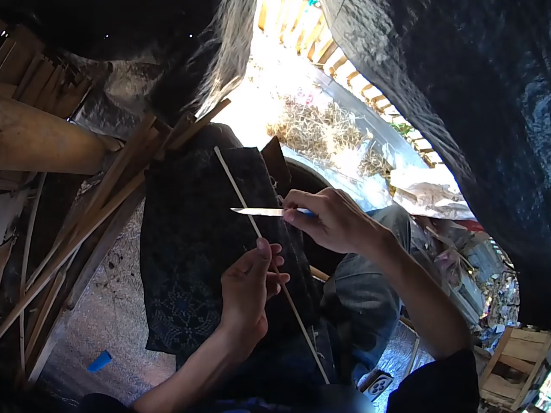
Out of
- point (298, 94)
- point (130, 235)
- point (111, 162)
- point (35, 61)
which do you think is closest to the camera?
point (35, 61)

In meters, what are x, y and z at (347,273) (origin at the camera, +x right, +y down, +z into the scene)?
(0.151, 0.136, 0.514)

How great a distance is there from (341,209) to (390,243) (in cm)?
8.2

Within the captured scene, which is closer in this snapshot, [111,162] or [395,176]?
[111,162]

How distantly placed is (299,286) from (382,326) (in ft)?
0.641

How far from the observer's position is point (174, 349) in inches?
13.28

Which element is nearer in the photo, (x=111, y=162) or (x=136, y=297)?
(x=111, y=162)

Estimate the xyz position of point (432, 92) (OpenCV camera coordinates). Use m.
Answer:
(0.369, -0.237, 0.477)

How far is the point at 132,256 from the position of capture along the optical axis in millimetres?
459

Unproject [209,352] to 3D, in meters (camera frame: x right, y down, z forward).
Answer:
(-0.066, 0.168, 0.259)

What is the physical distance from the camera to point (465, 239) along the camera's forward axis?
1.287 metres

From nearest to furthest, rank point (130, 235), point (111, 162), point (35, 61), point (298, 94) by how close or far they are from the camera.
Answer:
point (35, 61)
point (111, 162)
point (130, 235)
point (298, 94)

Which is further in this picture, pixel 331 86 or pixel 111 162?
pixel 331 86

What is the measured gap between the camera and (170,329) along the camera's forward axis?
0.334m

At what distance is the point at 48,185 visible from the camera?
0.421 metres

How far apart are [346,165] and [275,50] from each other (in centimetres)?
61.7

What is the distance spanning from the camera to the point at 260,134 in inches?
40.94

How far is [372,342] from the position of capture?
15.61 inches

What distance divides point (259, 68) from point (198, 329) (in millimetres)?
1050

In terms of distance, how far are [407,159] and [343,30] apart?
82.4 centimetres

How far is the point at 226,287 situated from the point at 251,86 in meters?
0.953

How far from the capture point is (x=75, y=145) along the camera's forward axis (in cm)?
27.3

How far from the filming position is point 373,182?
1.185 metres
